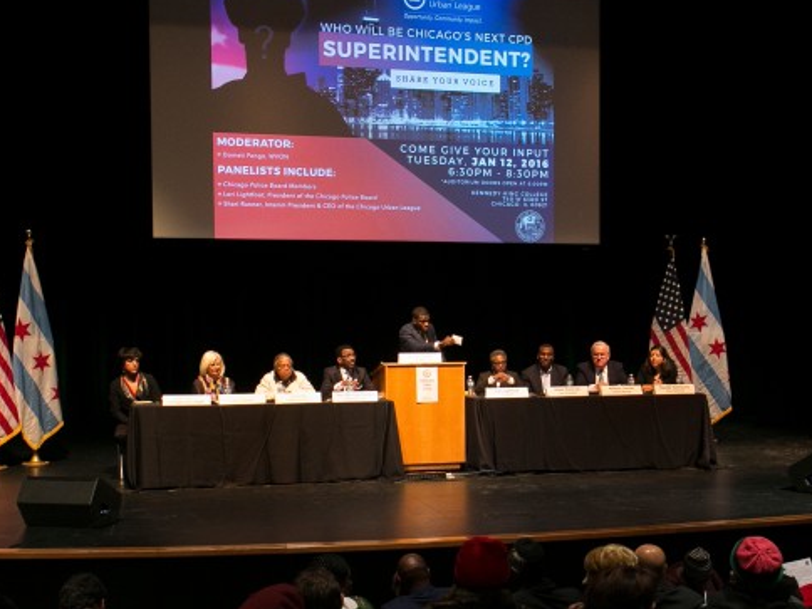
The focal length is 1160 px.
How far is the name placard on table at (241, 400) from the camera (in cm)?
858.6
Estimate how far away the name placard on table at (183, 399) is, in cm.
847.7
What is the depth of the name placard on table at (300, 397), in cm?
875.0
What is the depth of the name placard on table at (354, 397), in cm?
880.5
